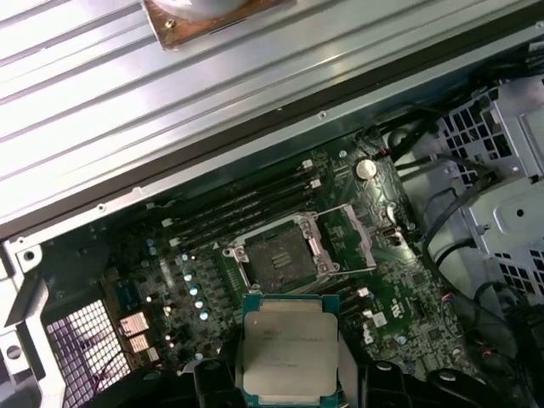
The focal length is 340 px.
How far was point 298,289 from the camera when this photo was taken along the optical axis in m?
0.340

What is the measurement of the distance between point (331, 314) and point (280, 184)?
201mm

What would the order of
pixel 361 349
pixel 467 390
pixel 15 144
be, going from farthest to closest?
pixel 15 144 > pixel 361 349 > pixel 467 390

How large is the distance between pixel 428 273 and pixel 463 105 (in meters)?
0.165

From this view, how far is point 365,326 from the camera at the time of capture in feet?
1.118

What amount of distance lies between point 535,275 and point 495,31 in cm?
22.4

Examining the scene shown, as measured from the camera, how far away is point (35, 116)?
0.365 m

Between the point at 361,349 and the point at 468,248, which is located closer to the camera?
the point at 361,349

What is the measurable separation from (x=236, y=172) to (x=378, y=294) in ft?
0.618

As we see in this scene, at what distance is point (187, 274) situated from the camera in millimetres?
333

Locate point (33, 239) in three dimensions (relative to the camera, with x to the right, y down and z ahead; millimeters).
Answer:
(-137, 18, 192)

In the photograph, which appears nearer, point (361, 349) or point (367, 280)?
point (361, 349)

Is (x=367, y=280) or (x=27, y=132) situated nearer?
(x=367, y=280)

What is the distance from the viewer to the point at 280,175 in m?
0.341

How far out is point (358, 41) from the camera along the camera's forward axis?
0.367 meters

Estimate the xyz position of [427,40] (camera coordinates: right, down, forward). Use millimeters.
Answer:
(172, -185, 365)

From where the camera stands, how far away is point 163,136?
0.367 m

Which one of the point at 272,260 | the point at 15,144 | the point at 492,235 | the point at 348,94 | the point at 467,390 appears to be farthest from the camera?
the point at 15,144

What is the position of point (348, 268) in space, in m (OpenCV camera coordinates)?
(0.078, 0.060, 0.342)

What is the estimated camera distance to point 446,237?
1.171 ft

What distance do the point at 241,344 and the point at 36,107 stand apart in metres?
0.368

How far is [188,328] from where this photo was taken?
0.341m

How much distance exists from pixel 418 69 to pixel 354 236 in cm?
18.5
